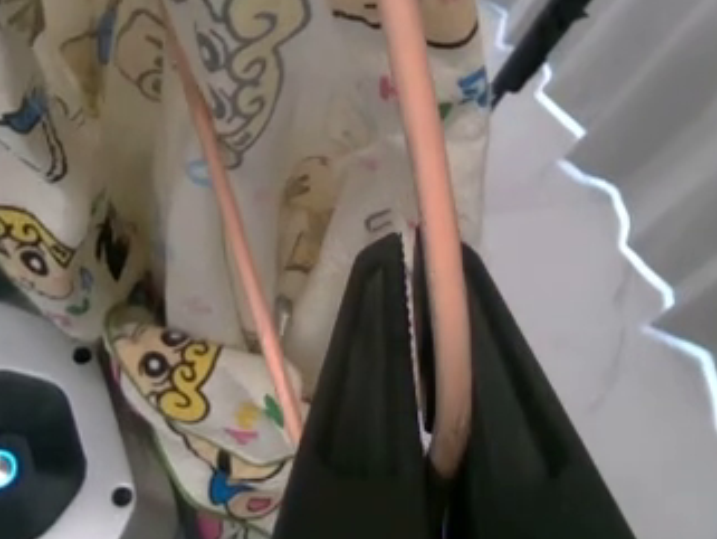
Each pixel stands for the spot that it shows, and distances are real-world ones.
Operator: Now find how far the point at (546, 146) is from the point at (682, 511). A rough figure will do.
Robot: 0.8 m
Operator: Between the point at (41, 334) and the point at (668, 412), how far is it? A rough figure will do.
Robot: 1.3 m
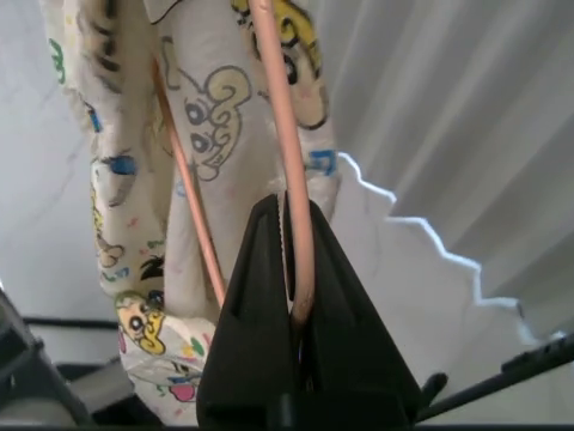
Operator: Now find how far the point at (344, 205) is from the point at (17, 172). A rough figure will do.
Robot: 1.2 m
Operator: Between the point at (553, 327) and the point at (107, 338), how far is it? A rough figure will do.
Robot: 1.3 m
